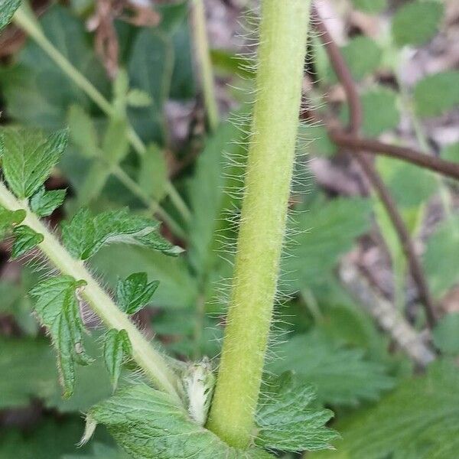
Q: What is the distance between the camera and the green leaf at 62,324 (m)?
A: Around 0.145m
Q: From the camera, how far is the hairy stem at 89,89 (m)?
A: Around 0.249m
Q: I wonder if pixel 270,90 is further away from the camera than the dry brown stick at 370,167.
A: No
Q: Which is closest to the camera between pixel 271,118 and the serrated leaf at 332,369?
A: Pixel 271,118
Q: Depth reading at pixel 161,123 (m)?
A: Around 0.279m
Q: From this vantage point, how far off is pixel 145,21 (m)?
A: Around 0.269m
